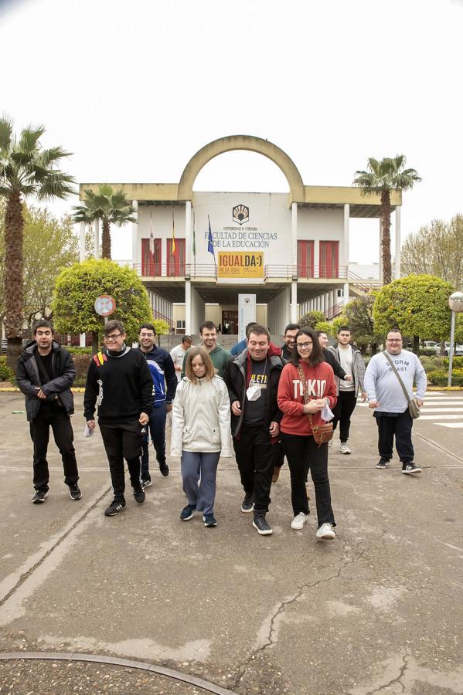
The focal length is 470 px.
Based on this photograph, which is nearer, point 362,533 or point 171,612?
point 171,612

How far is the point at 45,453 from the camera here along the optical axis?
5062mm

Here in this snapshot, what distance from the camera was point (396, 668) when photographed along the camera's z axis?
2.40 meters

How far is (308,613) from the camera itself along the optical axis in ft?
9.50

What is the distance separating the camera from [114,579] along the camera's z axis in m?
3.31

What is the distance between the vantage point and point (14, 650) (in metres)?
2.53

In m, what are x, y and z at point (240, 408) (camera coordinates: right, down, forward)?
(0.08, 0.56, 4.35)

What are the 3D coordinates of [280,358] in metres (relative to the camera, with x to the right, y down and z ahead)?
(0.47, 0.11, 4.48)

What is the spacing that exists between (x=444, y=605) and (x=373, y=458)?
156 inches

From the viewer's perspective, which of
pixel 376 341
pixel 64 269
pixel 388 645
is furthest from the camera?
pixel 376 341

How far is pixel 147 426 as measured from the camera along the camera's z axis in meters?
5.17

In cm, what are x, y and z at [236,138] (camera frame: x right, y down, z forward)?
(34, -1318, 2991)

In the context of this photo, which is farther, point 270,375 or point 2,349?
point 2,349

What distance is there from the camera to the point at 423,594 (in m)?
3.11

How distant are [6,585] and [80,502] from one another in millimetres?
1755

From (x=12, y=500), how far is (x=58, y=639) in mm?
2709

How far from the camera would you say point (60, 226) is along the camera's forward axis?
32500mm

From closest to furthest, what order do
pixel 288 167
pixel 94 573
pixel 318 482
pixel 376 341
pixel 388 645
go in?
1. pixel 388 645
2. pixel 94 573
3. pixel 318 482
4. pixel 376 341
5. pixel 288 167

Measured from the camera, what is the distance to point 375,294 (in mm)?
20172

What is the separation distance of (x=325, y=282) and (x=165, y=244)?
10.9 m

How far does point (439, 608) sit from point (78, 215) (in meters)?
26.8

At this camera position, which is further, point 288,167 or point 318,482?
point 288,167

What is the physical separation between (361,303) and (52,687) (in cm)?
2391
